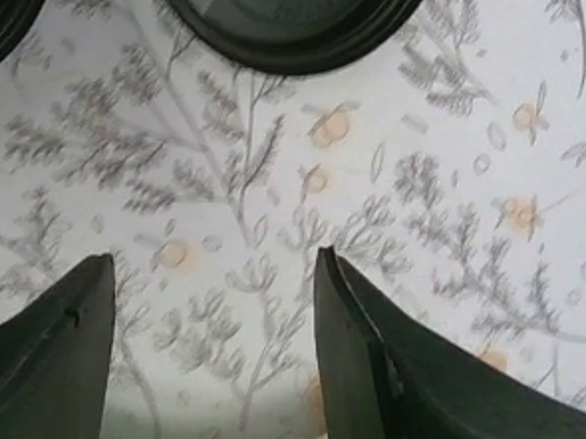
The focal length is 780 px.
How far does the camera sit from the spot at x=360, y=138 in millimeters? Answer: About 271 millimetres
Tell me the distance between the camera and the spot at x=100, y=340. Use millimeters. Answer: About 132 millimetres
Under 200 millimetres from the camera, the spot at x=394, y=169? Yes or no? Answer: No
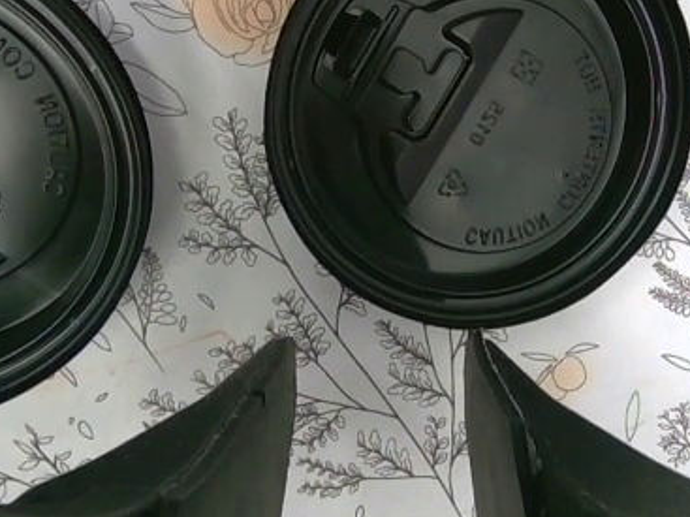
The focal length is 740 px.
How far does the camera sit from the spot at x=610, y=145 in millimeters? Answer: About 170 millimetres
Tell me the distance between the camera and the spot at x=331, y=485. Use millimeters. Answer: About 191 millimetres
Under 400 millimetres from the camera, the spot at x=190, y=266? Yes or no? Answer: Yes
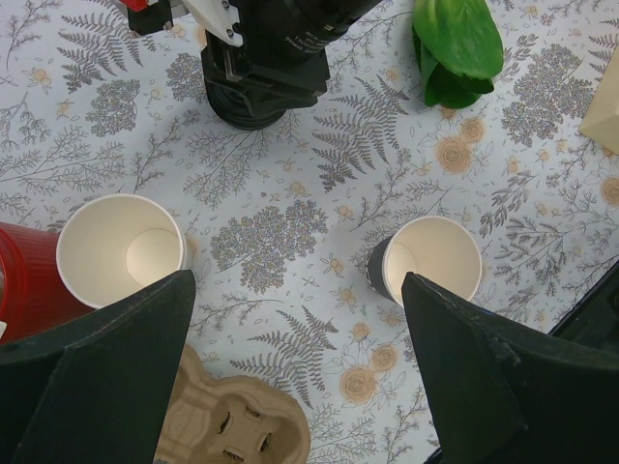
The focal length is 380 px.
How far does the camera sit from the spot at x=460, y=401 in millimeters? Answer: About 97 millimetres
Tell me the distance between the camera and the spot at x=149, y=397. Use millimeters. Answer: About 107 millimetres
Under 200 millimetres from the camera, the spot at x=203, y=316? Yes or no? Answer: No
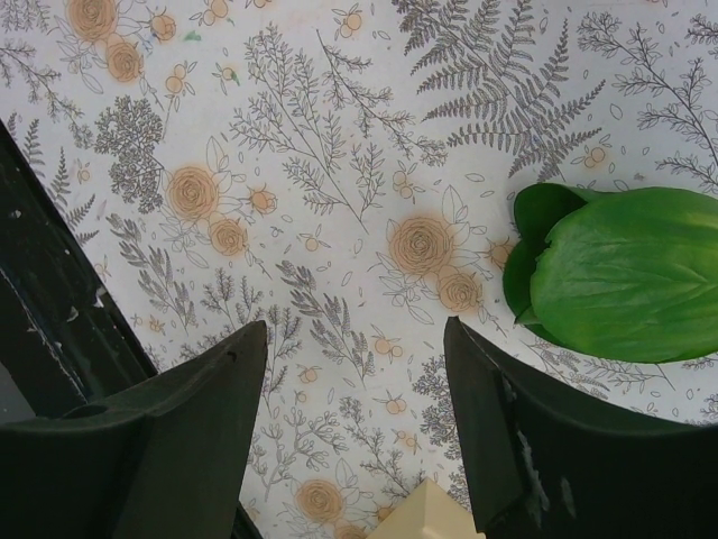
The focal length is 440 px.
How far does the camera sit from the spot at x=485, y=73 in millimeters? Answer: About 278 millimetres
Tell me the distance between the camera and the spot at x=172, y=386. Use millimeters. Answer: About 89 millimetres
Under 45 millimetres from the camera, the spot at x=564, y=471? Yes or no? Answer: No
